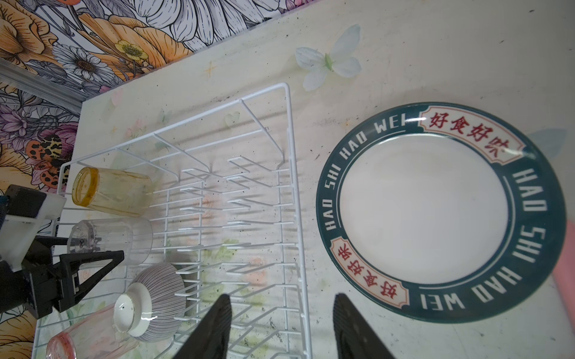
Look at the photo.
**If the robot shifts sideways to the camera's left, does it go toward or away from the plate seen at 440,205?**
Away from.

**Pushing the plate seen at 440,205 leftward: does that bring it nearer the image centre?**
Yes.

